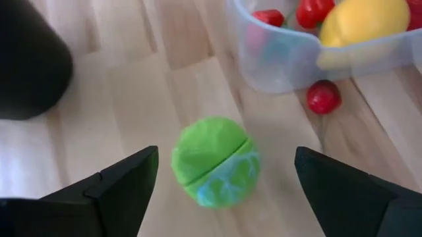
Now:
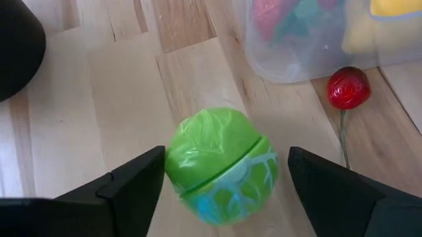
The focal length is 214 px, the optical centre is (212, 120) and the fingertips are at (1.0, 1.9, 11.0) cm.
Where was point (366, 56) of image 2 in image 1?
[339, 70]
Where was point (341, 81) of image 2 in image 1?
[317, 92]
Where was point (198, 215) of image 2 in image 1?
[198, 200]
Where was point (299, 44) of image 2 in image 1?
[283, 62]
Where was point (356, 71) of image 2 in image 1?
[329, 83]
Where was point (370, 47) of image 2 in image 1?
[340, 65]
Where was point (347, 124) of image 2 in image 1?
[326, 125]
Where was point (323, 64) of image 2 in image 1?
[303, 78]
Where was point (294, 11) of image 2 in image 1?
[278, 36]
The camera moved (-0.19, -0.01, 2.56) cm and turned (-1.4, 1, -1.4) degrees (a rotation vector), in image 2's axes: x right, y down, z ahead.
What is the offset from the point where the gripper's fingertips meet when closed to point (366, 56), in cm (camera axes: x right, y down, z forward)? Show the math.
Same point in image 1: (339, 70)
Lens distortion: small
Without the rotation = (339, 70) rotated by (1.4, -1, 1.4) degrees = (336, 68)
Shift in x = 336 − 366 = -30 px
Pixels from centre = 336 − 212 = 124 px
Depth = (focal length × move right − pixels from centre × move ahead) ÷ shift = (214 × (-0.19) − 124 × 2.56) ÷ (-30) = (-40.66 − 317.44) ÷ (-30) = -358.1 ÷ (-30) = 11.9 cm
Right of the camera = (x − centre x) × depth ÷ focal length = (366 − 212) × 11.9 ÷ 214 = 8.6 cm
Down from the camera = (y − centre y) × depth ÷ focal length = (56 − 120) × 11.9 ÷ 214 = -3.6 cm
Offset = (right, down, depth) − fingertips = (8.6, -3.6, 11.9) − (1.0, 1.9, 11.0) = (7.6, -5.5, 0.9) cm
Would closing now pinch that exact spot? no
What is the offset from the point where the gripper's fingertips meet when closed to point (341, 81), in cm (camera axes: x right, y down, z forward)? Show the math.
Same point in image 1: (317, 92)
Lens distortion: small
Without the rotation = (317, 92) rotated by (1.4, -1, 1.4) degrees = (313, 89)
Shift in x = 313 − 341 = -28 px
Pixels from centre = 313 − 212 = 101 px
Depth = (focal length × move right − pixels from centre × move ahead) ÷ shift = (214 × (-0.19) − 101 × 2.56) ÷ (-28) = (-40.66 − 258.56) ÷ (-28) = -299.22 ÷ (-28) = 10.7 cm
Right of the camera = (x − centre x) × depth ÷ focal length = (341 − 212) × 10.7 ÷ 214 = 6.5 cm
Down from the camera = (y − centre y) × depth ÷ focal length = (81 − 120) × 10.7 ÷ 214 = -1.9 cm
Offset = (right, down, depth) − fingertips = (6.5, -1.9, 10.7) − (1.0, 1.9, 11.0) = (5.5, -3.8, -0.3) cm
Would closing now pinch that exact spot? no
